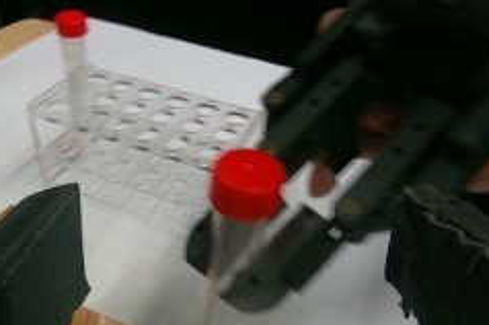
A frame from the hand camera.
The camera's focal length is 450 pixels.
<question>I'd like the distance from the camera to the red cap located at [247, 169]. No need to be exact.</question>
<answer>Roughly 5 inches</answer>
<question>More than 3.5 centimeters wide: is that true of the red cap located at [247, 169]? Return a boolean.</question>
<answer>False</answer>
